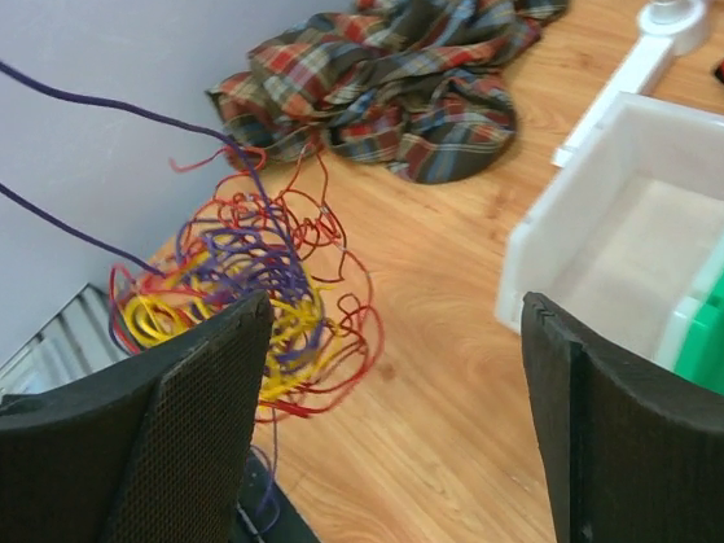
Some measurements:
The left-right offset of the white bin located at (x=624, y=240) with respect to the end effector is 6 inches right.
The gap between the jaw tips and the plaid cloth located at (x=377, y=82) is about 17 inches.
The image puts the white bin located at (x=624, y=240) at a depth of 16 inches.
